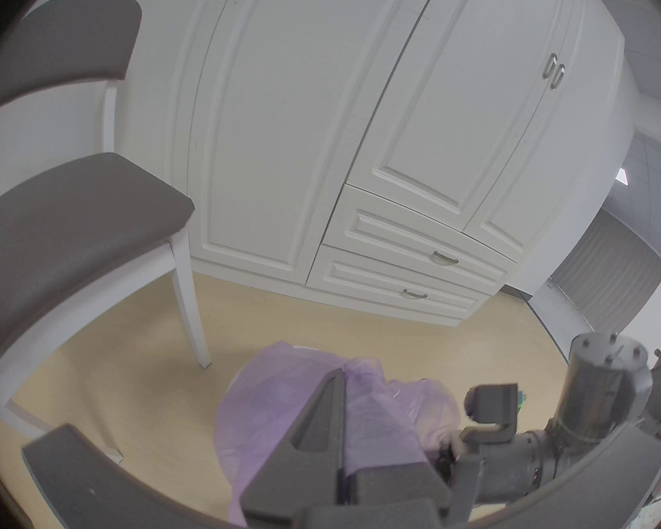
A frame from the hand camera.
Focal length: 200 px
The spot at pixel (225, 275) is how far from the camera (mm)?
It's about 665 mm away.
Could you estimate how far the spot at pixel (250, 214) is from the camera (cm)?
It's about 52.6 cm away.
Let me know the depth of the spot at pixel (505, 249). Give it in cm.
The depth is 59.6 cm.
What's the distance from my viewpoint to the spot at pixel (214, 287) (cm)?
Around 64.8 cm.
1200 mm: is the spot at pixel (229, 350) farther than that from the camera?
no
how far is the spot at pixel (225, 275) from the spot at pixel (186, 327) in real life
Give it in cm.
It comes to 34.6 cm.
